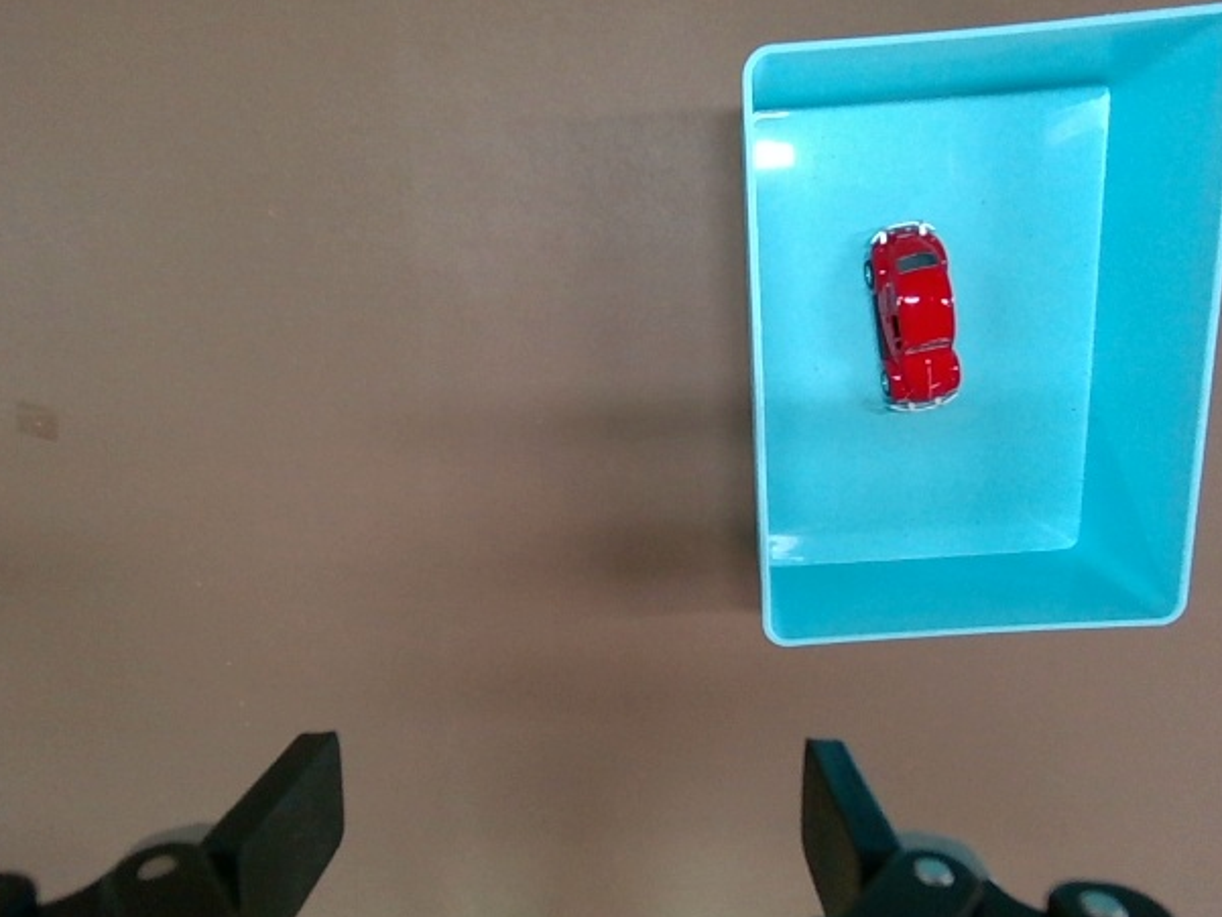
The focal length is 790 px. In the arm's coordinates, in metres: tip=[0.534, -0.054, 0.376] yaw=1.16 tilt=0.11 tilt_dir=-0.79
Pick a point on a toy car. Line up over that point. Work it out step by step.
Toy car: pixel (907, 281)
Spot straight below the gripper: (632, 439)
Offset right in the image: about 0.167 m
Offset up in the image: about 0.101 m
Image right, in the arm's axes = (cos(yaw), sin(yaw)) = (cos(1.16), sin(1.16)) = (0.399, 0.917)
Image up, in the arm's axes = (-sin(yaw), cos(yaw)) = (-0.917, 0.399)
Move = offset right * image right + offset up * image up = 0.167 * (0.399, 0.917) + 0.101 * (-0.917, 0.399) = (-0.026, 0.193) m
New position = tip + move = (0.534, -0.054) + (-0.026, 0.193) = (0.508, 0.139) m
Length of the move = sqrt((-0.026)^2 + 0.193^2) = 0.195 m
Lined up already (within 0.02 m)? 0.195 >= 0.02, so no
